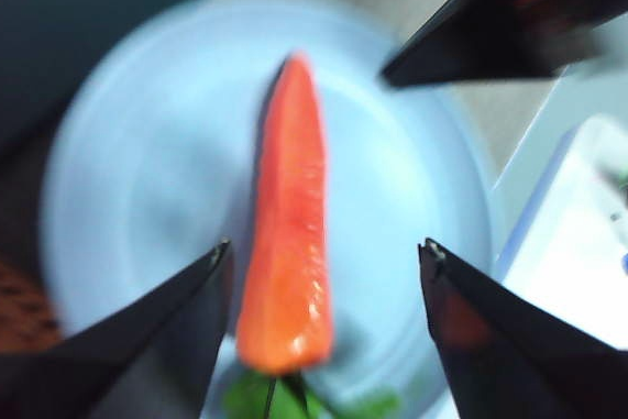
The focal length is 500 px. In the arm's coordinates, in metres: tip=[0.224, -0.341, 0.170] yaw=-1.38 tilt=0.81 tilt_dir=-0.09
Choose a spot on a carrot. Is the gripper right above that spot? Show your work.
Carrot: pixel (287, 221)
Going straight down, the gripper lands at: (250, 315)
Gap right in the picture: about 0.004 m
Gap up in the picture: about 0.032 m
Picture right, in the arm's axes = (cos(yaw), sin(yaw)) = (cos(-1.38), sin(-1.38)) = (0.190, -0.982)
Picture up, in the arm's axes = (-sin(yaw), cos(yaw)) = (0.982, 0.190)
Move = gap right * picture right + gap up * picture up = 0.004 * (0.190, -0.982) + 0.032 * (0.982, 0.190) = (0.032, 0.002) m
Goal = tip + move = (0.224, -0.341) + (0.032, 0.002) = (0.256, -0.339) m
Distance to move = sqrt(0.032^2 + 0.002^2) = 0.032 m
Lined up (within 0.02 m)? 0.032 >= 0.02, so no
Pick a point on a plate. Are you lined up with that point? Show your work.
Plate: pixel (156, 176)
Going straight down, the gripper lands at: (250, 315)
Gap right in the picture: about -0.053 m
Gap up in the picture: about 0.056 m
Picture right, in the arm's axes = (cos(yaw), sin(yaw)) = (cos(-1.38), sin(-1.38)) = (0.190, -0.982)
Picture up, in the arm's axes = (-sin(yaw), cos(yaw)) = (0.982, 0.190)
Move = gap right * picture right + gap up * picture up = -0.053 * (0.190, -0.982) + 0.056 * (0.982, 0.190) = (0.045, 0.063) m
Goal = tip + move = (0.224, -0.341) + (0.045, 0.063) = (0.269, -0.278) m
Distance to move = sqrt(0.045^2 + 0.063^2) = 0.077 m
Lined up (within 0.02 m)? 0.077 >= 0.02, so no
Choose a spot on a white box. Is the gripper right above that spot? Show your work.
White box: pixel (585, 255)
Going straight down, the gripper lands at: (250, 315)
Gap right in the picture: about 0.235 m
Gap up in the picture: about 0.048 m
Picture right, in the arm's axes = (cos(yaw), sin(yaw)) = (cos(-1.38), sin(-1.38)) = (0.190, -0.982)
Picture up, in the arm's axes = (-sin(yaw), cos(yaw)) = (0.982, 0.190)
Move = gap right * picture right + gap up * picture up = 0.235 * (0.190, -0.982) + 0.048 * (0.982, 0.190) = (0.092, -0.222) m
Goal = tip + move = (0.224, -0.341) + (0.092, -0.222) = (0.316, -0.563) m
Distance to move = sqrt(0.092^2 + (-0.222)^2) = 0.240 m
Lined up (within 0.02 m)? 0.240 >= 0.02, so no
